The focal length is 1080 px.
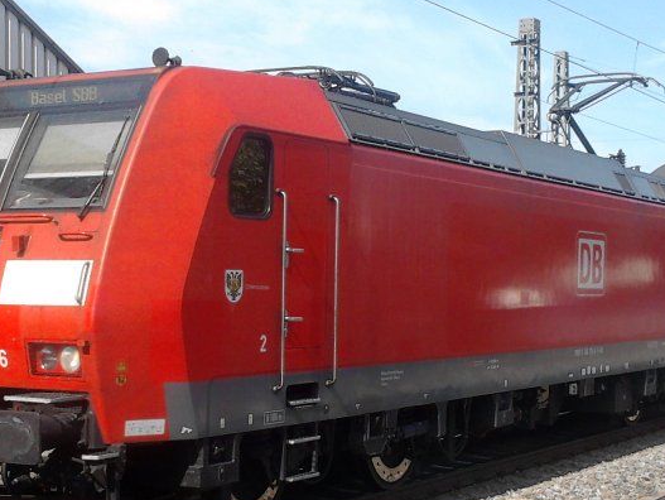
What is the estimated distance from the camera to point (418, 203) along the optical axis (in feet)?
31.1

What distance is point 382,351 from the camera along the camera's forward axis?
354 inches

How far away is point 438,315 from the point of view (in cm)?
977

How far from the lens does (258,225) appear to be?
25.0ft

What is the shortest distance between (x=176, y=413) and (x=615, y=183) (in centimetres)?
849

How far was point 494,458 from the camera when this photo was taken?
12.3 meters

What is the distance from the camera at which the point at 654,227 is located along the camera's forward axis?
14.5 metres

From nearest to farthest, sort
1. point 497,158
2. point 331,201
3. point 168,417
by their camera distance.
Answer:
point 168,417
point 331,201
point 497,158

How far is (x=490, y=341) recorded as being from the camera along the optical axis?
10612 millimetres

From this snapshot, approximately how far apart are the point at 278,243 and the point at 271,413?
123cm

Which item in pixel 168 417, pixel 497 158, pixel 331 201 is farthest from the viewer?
pixel 497 158

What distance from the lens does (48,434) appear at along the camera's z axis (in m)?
6.36

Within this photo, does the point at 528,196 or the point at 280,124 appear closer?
the point at 280,124

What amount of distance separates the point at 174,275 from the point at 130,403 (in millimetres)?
863

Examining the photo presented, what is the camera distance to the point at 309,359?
8.17m

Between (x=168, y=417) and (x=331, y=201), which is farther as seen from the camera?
(x=331, y=201)

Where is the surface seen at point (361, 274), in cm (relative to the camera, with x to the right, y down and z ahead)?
(23, 20, 874)

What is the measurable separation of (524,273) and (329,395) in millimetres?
3592

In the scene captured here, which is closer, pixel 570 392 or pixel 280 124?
pixel 280 124

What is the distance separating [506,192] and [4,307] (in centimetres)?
564

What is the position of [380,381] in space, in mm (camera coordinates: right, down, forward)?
(400, 1100, 8961)

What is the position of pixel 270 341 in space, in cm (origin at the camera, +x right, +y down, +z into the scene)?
(-45, 66, 774)

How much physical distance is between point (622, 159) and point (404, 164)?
6.95m
